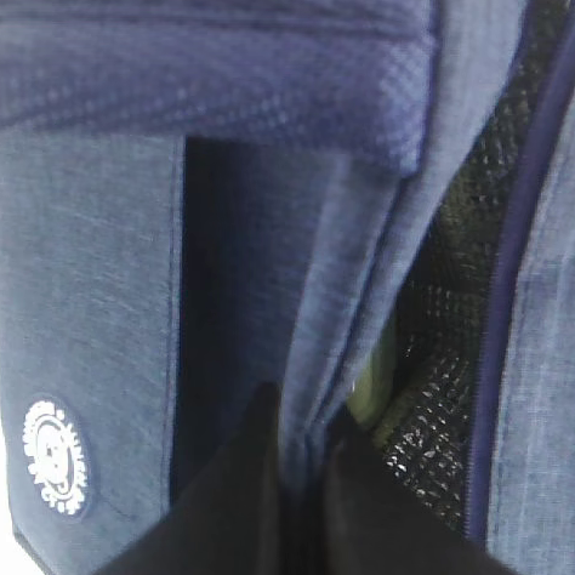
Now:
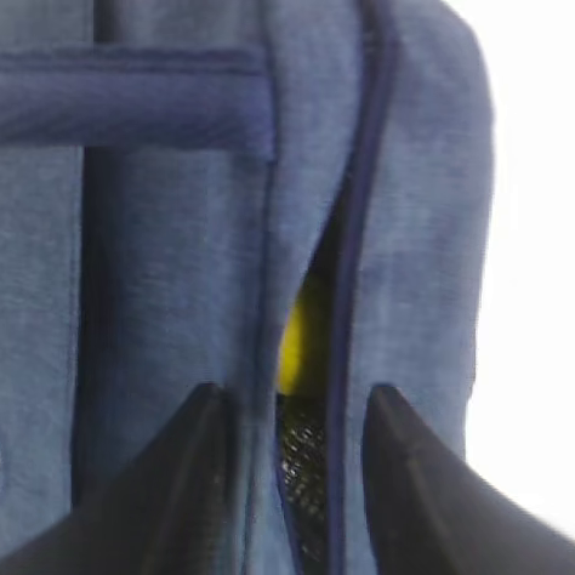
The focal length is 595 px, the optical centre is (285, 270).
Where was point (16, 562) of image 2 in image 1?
on the gripper
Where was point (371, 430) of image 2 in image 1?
on the gripper
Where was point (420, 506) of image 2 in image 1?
on the gripper
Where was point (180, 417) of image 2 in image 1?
on the gripper
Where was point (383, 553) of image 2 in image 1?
on the gripper
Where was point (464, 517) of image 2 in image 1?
on the gripper
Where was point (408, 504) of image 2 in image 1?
on the gripper
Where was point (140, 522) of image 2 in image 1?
on the gripper
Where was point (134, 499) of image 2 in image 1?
on the gripper
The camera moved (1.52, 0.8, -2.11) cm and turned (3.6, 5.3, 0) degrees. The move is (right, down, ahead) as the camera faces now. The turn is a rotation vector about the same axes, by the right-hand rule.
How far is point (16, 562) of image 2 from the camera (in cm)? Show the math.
In image 1: it moves with the camera, so can't triangulate
Depth by eye ≈ 6.3 cm
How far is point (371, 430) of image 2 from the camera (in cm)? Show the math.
In image 1: it moves with the camera, so can't triangulate
Depth by eye ≈ 10.4 cm
